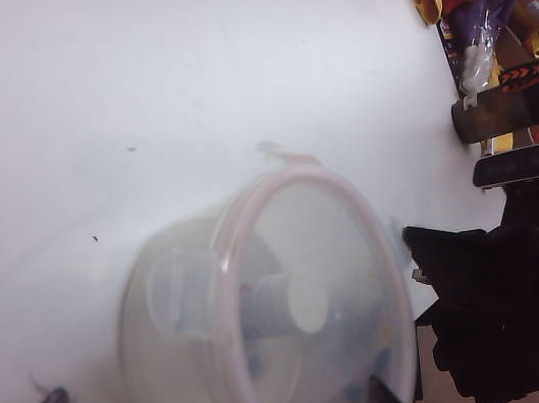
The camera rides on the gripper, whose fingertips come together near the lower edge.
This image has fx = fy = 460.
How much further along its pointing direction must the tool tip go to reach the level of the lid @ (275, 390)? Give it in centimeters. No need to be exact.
approximately 12 centimeters
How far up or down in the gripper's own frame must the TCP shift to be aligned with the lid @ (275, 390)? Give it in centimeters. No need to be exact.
down by 14 centimeters
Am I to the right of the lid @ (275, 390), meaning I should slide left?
no
